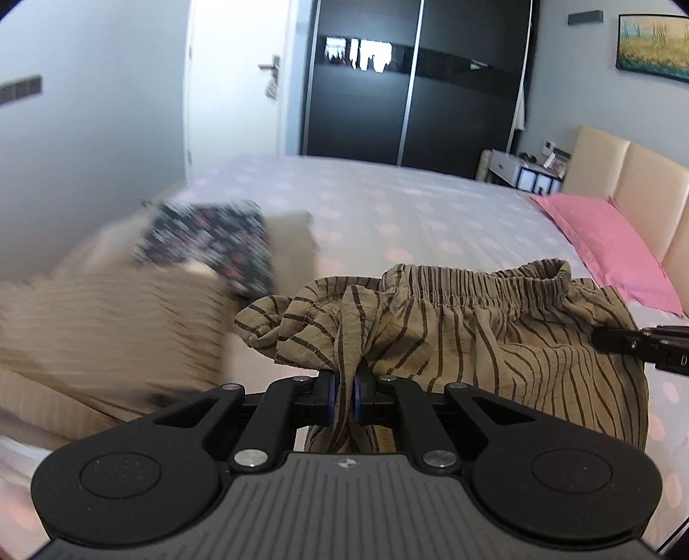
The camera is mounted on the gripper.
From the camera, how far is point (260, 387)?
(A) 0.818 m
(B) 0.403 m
B
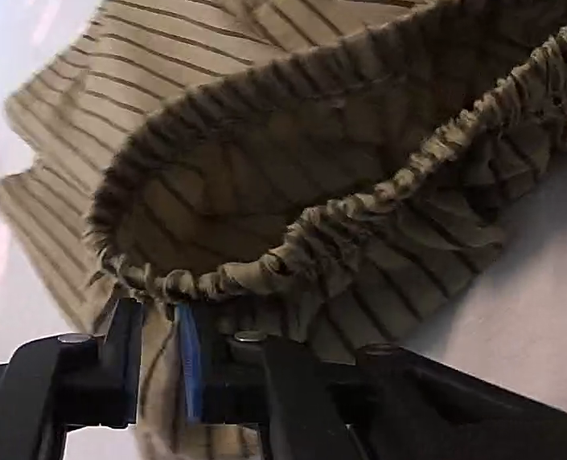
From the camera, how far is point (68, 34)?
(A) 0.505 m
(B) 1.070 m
A
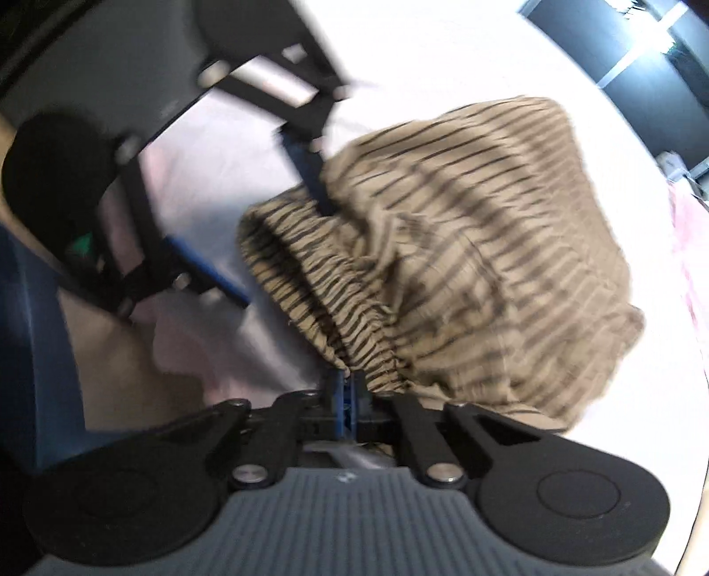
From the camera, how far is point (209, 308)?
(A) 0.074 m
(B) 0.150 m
B
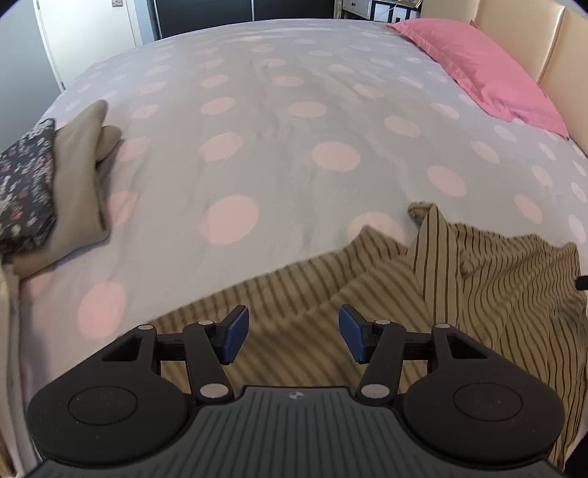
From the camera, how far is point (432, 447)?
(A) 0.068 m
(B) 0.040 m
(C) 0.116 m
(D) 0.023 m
B
